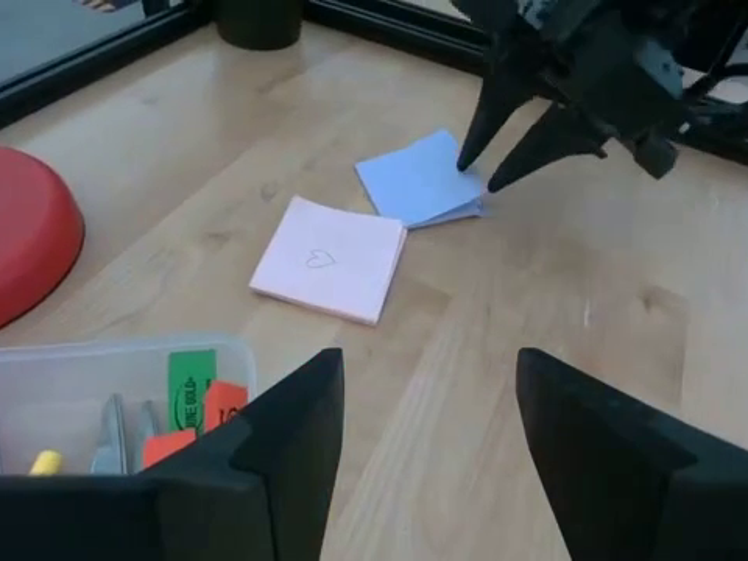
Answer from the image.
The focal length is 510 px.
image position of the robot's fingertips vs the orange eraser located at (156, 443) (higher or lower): higher
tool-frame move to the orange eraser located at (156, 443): left: 10.3cm, down: 7.3cm, forward: 7.1cm
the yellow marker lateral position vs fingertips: left: 15.1cm
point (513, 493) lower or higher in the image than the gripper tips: lower
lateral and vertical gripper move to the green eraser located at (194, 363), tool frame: left: 9.7cm, down: 5.4cm
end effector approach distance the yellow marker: 7.3cm
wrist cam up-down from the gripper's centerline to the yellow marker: down: 8.4cm
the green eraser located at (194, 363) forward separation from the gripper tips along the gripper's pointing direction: 10.2cm
